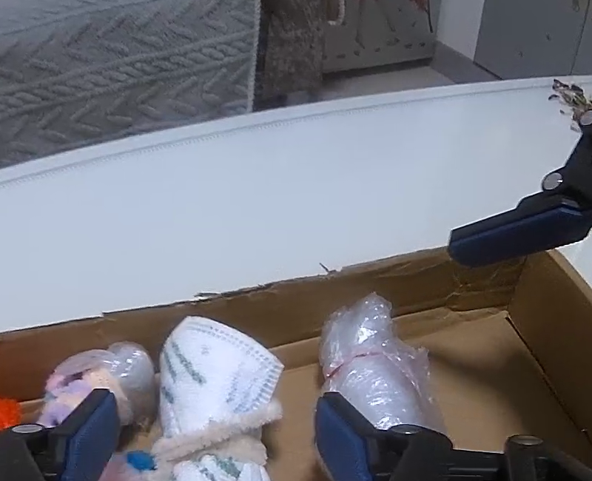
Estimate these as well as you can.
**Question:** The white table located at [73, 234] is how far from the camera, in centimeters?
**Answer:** 28.2 centimeters.

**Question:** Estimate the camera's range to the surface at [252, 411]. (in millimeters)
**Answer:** 171 millimeters.

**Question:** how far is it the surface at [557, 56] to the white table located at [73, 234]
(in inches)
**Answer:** 53.0 inches.

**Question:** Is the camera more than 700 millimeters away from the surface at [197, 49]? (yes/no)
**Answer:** Yes.

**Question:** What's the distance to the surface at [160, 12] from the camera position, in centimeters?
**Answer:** 92.1 centimeters.

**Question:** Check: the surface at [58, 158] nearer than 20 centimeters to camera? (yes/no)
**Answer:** No.

